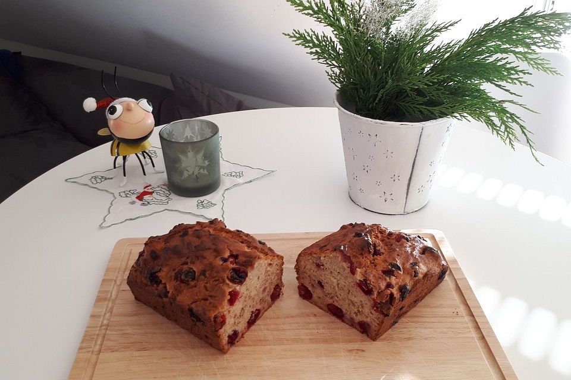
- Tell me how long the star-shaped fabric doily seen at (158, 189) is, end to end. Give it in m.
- about 0.237 metres
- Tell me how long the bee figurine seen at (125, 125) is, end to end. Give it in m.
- about 0.124 metres
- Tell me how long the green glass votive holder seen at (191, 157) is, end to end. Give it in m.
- about 0.087 metres
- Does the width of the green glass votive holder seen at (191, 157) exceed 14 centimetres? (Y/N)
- N
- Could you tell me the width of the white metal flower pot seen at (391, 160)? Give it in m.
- about 0.101 metres
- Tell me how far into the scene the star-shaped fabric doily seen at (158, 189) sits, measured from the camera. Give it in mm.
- about 796 millimetres
